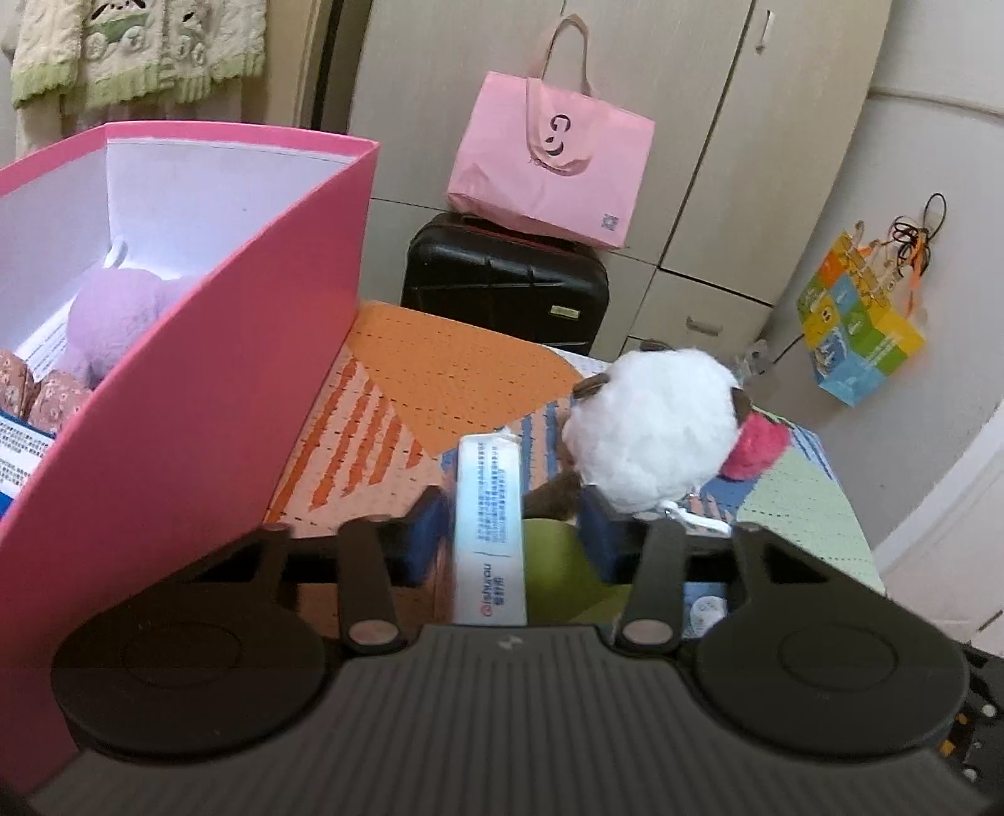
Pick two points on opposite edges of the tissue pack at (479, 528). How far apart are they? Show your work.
Physical size ≈ 1.9 cm
Edge pixels: (454, 528), (522, 528)
Size in pixels = 522 - 454 = 68 px
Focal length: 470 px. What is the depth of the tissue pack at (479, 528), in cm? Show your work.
Distance from the camera = focal length × physical size / size in pixels = 470 × 1.9 / 68 = 13.1 cm
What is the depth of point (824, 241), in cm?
86.9
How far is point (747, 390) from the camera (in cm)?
102.2
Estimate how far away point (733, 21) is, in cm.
62.0
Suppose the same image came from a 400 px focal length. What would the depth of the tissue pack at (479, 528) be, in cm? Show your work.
Distance from the camera = focal length × physical size / size in pixels = 400 × 1.9 / 68 = 11.2 cm
